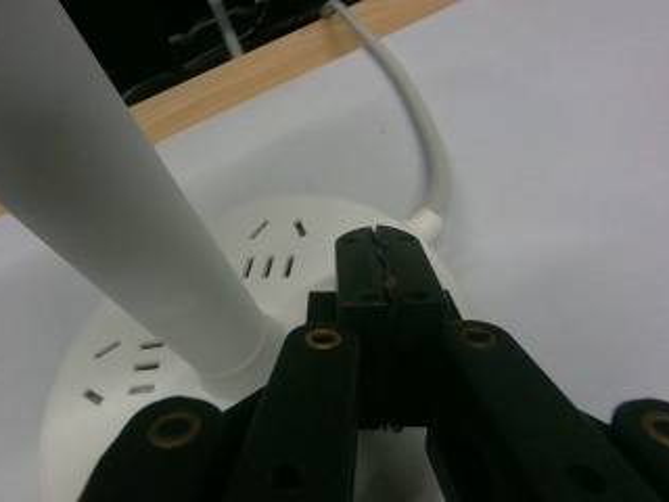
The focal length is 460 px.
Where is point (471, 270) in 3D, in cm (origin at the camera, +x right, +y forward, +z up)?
(4.6, 15.2, -0.7)

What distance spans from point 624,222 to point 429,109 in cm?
9.7

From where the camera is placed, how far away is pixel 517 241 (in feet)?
0.509

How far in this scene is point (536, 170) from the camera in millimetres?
172

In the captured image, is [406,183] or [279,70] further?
[279,70]

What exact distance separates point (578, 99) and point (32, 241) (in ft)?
0.854

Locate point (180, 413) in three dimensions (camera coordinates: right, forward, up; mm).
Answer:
(-20, 58, -21)

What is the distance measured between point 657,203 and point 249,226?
13.5 centimetres

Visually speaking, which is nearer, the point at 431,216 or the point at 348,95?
the point at 431,216

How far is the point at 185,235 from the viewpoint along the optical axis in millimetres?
80

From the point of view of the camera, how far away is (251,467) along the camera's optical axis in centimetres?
4.7

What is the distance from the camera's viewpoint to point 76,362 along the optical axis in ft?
0.414

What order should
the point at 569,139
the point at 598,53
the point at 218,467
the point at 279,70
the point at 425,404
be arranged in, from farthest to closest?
the point at 279,70
the point at 598,53
the point at 569,139
the point at 425,404
the point at 218,467

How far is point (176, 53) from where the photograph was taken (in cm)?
152.0

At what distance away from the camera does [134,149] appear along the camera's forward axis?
0.068 metres

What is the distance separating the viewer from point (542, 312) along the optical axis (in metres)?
0.138

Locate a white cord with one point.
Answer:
[425, 132]

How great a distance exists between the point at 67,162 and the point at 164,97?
0.937ft
